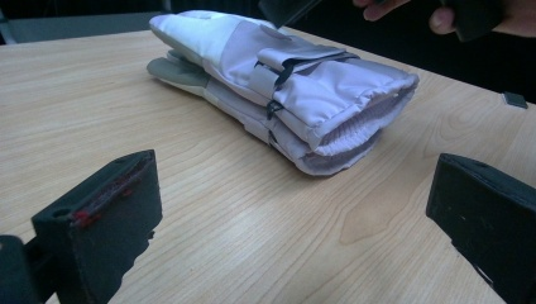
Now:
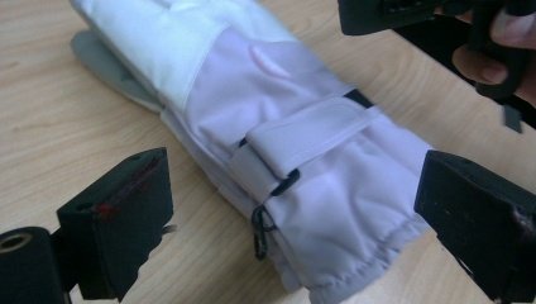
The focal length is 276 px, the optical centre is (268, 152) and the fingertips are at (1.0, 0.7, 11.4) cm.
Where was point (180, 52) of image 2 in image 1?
[216, 33]
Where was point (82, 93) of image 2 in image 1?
[152, 92]
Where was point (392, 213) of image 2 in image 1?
[363, 87]
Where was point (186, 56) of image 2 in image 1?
[219, 34]
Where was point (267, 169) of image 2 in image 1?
[271, 70]
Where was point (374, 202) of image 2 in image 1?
[351, 85]
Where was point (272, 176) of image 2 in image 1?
[275, 72]
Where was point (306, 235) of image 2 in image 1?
[301, 97]
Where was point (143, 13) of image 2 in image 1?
[193, 22]
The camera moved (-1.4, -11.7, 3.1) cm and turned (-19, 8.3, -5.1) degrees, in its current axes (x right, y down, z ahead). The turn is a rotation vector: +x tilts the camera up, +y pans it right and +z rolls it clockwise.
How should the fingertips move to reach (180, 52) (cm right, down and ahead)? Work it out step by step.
Same point in image 1: (216, 33)
Lens distortion: small
With the camera's turn undone = (216, 33) rotated by (19, -8.3, 5.1) degrees = (173, -117)
Disparity in y = -117 - 52 = -169 px
Pixels from centre = -117 - 152 = -269 px
Depth = (focal length · move down - pixels from centre · move ahead) / disparity = (276 · (-11.7) - (-269) · 3.1) / (-169) = (-3229.2 - (-833.9)) / (-169) = -2395.3 / (-169) = 14.2 cm
Right of the camera = (x - centre x) · depth / focal length = (180 - 268) · 14.2 / 276 = -4.5 cm
Down from the camera = (y - centre y) · depth / focal length = (52 - 152) · 14.2 / 276 = -5.1 cm
Offset = (right, down, depth) - fingertips = (-4.5, -5.1, 14.2) - (1.0, 0.7, 11.4) = (-5.5, -5.8, 2.8) cm
If I closed now, would that point be between the fingertips? no
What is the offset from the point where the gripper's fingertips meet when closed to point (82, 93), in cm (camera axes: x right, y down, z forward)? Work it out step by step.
Same point in image 1: (152, 92)
Lens distortion: small
With the camera's turn undone = (152, 92) rotated by (19, -8.3, 5.1) degrees = (90, -42)
Disparity in y = -42 - 93 = -135 px
Pixels from centre = -42 - 152 = -194 px
Depth = (focal length · move down - pixels from centre · move ahead) / disparity = (276 · (-11.7) - (-194) · 3.1) / (-135) = (-3229.2 - (-601.4)) / (-135) = -2627.8 / (-135) = 19.5 cm
Right of the camera ≈ -13.3 cm
Down from the camera ≈ -4.2 cm
Offset = (right, down, depth) - fingertips = (-13.3, -4.2, 19.5) - (1.0, 0.7, 11.4) = (-14.3, -4.9, 8.1) cm
If I closed now, would that point be between the fingertips? no
